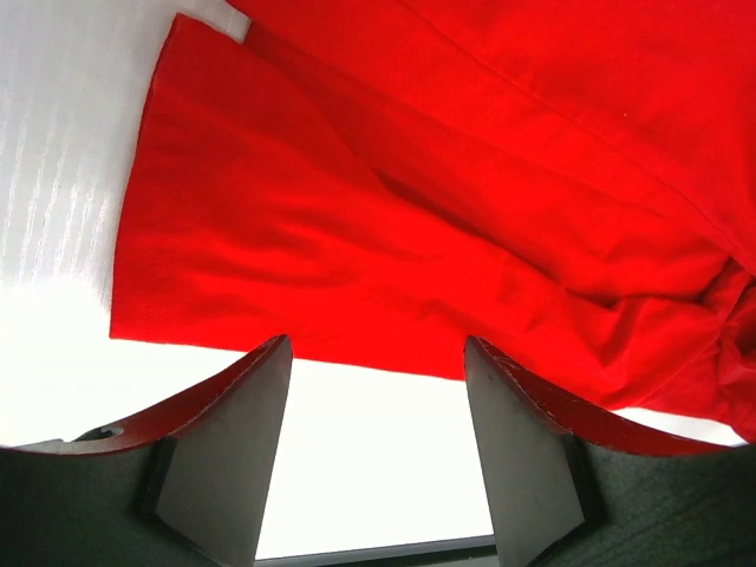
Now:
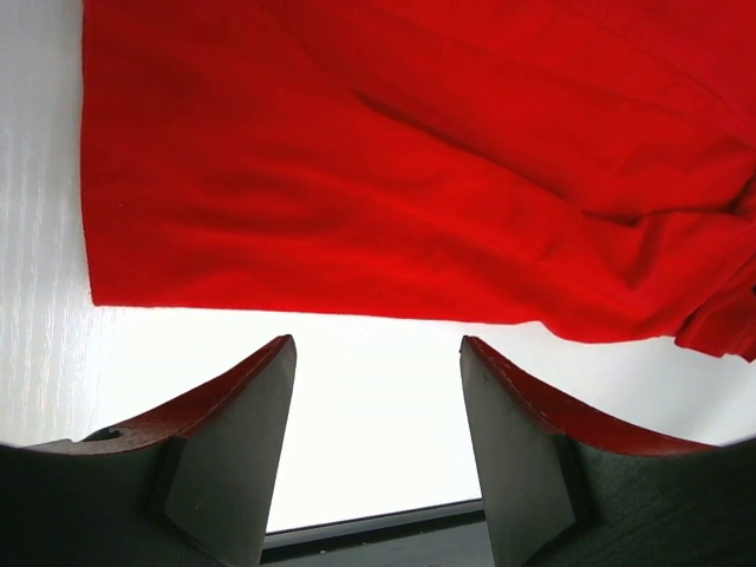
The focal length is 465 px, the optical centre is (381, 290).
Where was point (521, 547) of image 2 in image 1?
on the gripper
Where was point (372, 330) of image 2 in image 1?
[367, 379]
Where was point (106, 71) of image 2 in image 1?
[159, 138]
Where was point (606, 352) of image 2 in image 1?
hidden
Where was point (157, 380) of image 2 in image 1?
hidden
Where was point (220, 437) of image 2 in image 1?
on the gripper
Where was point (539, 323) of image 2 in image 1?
hidden
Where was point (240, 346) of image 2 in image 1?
hidden
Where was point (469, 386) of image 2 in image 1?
on the gripper
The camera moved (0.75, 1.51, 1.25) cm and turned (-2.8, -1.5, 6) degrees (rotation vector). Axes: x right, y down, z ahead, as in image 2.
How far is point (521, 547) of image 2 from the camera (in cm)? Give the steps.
Same point in image 1: it moves with the camera, so can't triangulate
Depth: about 8.6 cm
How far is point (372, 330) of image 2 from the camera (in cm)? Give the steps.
Same point in image 1: (367, 379)
Lens distortion: small
With the camera's turn undone = (367, 379) rotated by (2.8, 1.5, -6) degrees = (387, 356)
Disparity in y = 356 - 330 = 26 px
Pixels from centre = 356 - 290 = 66 px
Depth = (focal length * move down - pixels from centre * move ahead) / disparity = (465 * 1.51 - 66 * 1.25) / 26 = (702.15 - 82.5) / 26 = 619.65 / 26 = 23.8 cm
